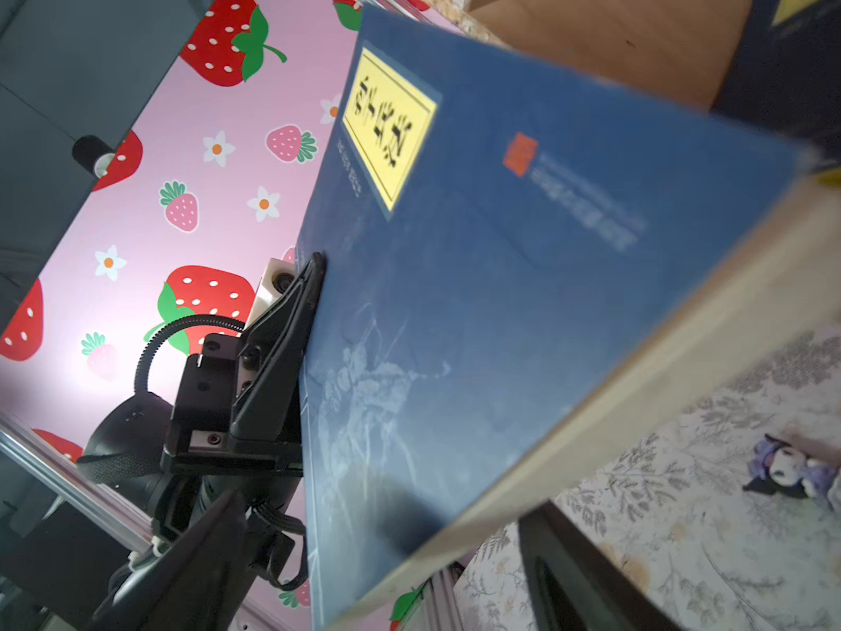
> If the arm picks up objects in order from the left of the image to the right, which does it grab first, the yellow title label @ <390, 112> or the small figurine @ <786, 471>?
The yellow title label
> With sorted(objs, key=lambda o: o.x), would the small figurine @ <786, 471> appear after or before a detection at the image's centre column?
After
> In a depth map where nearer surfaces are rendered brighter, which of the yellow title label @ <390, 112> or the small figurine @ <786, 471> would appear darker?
The small figurine
